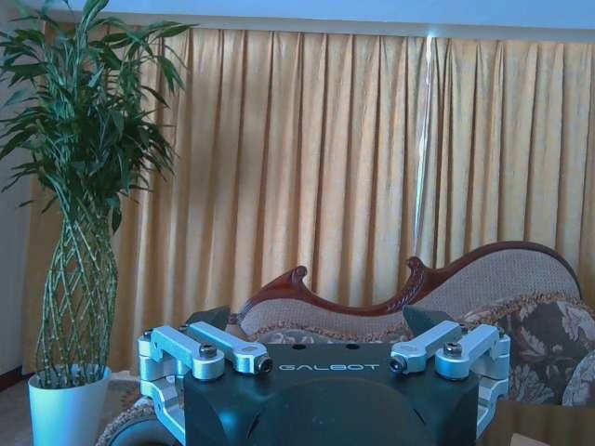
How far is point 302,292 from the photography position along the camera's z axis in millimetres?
1814

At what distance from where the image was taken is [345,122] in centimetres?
235.0

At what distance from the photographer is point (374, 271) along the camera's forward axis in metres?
2.342

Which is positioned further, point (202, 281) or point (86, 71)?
point (202, 281)

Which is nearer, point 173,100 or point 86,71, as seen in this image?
point 86,71

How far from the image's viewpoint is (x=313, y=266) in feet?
7.724

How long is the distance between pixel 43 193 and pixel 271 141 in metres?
1.525

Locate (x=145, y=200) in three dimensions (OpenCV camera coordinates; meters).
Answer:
(-0.997, -0.177, 2.382)

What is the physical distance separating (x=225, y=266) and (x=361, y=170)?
1.075 meters

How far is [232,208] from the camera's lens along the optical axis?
2.387 metres

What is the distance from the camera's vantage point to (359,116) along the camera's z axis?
2358mm

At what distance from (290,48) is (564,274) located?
2023 mm

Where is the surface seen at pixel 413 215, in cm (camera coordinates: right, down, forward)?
(72.8, -7.8, 232.3)

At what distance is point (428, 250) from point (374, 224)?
1.237ft

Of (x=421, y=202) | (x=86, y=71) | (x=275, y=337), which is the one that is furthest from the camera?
(x=421, y=202)

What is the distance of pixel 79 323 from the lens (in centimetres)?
166.8

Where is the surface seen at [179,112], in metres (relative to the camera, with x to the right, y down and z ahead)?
(-0.776, -0.750, 2.389)

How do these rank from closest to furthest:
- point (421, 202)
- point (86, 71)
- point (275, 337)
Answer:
point (275, 337) → point (86, 71) → point (421, 202)

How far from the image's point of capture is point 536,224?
233.3cm

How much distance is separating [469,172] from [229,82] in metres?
1.671

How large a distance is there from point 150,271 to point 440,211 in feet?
6.269

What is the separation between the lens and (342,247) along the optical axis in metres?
2.340

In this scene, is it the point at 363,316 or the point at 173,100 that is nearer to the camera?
the point at 363,316
